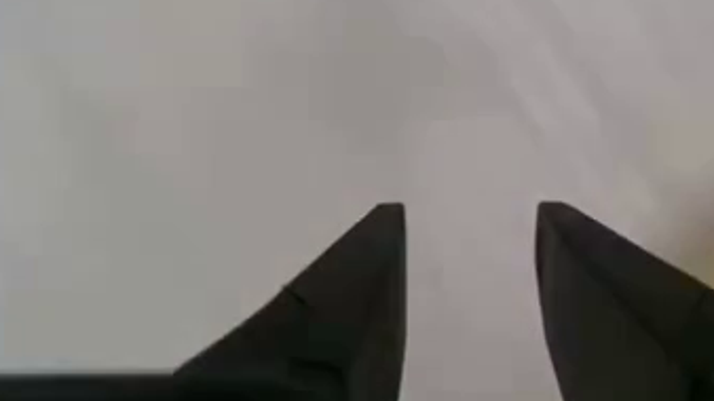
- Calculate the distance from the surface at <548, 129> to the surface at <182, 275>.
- 163 millimetres.
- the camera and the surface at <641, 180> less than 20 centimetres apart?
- No.
